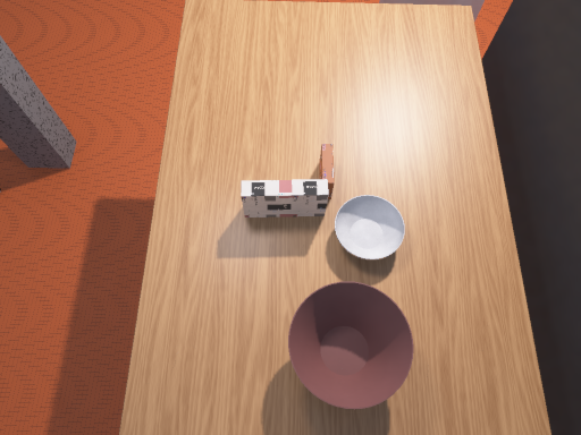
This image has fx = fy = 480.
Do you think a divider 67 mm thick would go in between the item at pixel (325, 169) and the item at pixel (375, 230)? no
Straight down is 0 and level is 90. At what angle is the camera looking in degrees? around 24°
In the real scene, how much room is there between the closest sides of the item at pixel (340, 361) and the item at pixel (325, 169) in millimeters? around 232 mm
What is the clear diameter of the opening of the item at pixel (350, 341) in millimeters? around 225 mm
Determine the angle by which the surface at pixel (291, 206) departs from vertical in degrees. around 0°
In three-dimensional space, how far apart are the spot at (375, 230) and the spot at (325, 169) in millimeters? around 179 mm
